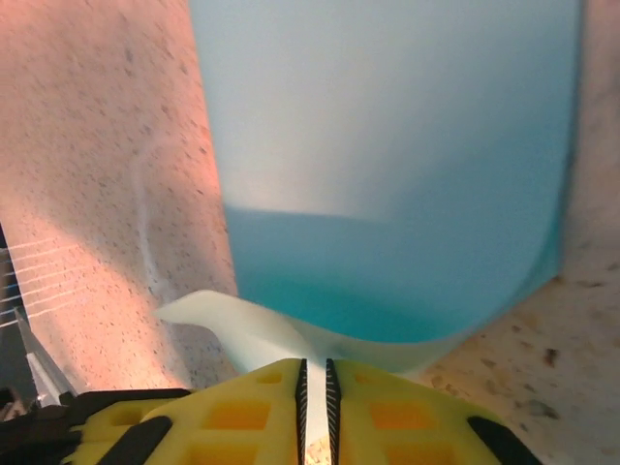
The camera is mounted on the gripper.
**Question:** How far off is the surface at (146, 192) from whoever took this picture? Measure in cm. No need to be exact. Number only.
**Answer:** 16

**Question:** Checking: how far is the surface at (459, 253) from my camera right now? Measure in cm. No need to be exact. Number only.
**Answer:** 8

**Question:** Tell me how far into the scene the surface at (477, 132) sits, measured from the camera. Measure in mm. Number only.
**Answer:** 67

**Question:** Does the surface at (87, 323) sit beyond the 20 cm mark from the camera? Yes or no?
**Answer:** yes

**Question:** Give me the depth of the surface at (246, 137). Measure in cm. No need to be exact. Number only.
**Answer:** 11

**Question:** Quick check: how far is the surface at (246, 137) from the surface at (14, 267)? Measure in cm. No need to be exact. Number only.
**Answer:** 51

